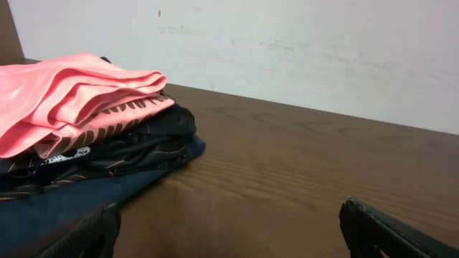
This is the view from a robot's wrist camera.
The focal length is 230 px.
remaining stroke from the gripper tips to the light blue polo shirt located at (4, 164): No light blue polo shirt in this image.
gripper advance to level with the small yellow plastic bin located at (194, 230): Not in the image.
